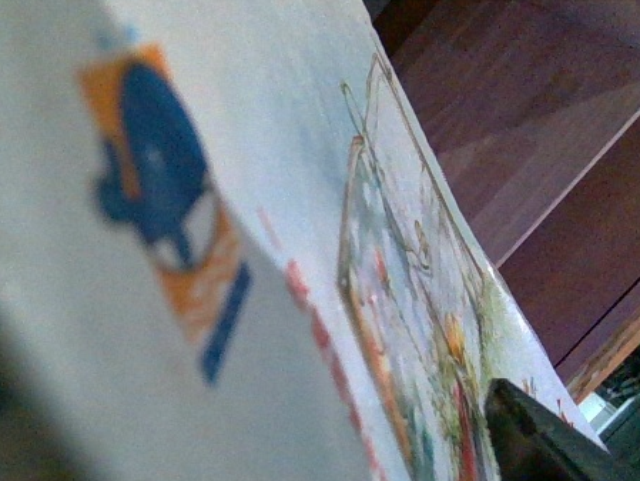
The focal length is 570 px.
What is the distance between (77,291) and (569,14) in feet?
2.485

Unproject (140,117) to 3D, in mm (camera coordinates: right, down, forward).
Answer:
(-21, -15, 67)

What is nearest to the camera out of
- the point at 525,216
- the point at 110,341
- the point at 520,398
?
the point at 110,341

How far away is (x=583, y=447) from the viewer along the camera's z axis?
0.265ft

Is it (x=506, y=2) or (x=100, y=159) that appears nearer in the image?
(x=100, y=159)

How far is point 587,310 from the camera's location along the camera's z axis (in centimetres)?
72.6

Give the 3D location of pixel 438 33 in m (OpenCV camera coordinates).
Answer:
(0.151, -0.267, 0.769)

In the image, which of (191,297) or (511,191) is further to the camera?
(511,191)

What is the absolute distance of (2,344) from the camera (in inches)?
2.00

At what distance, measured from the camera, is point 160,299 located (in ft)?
0.199

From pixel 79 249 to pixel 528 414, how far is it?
0.228 feet

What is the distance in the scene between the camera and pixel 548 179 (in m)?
0.662

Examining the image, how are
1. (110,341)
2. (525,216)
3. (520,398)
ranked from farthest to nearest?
(525,216) > (520,398) > (110,341)

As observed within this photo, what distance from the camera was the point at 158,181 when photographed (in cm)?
6.6

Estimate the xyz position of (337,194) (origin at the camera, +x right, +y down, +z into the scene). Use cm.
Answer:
(0.3, -0.8, 10.0)

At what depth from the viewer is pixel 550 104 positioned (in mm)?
682

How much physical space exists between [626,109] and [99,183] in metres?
0.700

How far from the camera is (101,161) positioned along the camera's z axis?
6.0 cm

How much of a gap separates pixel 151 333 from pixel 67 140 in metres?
0.022

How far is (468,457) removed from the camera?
0.340 ft

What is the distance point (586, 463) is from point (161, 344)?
0.059 meters

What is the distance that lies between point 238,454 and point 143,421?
0.041ft

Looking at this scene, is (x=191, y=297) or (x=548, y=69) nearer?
(x=191, y=297)
